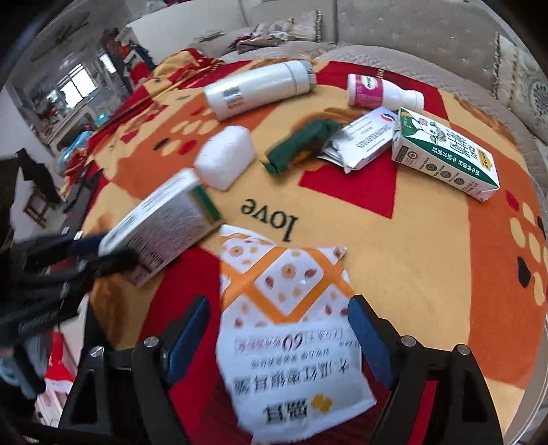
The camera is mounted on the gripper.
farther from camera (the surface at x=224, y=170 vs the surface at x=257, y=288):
surface at x=224, y=170
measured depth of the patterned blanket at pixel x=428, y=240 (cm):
14.8
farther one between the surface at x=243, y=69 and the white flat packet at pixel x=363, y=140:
surface at x=243, y=69
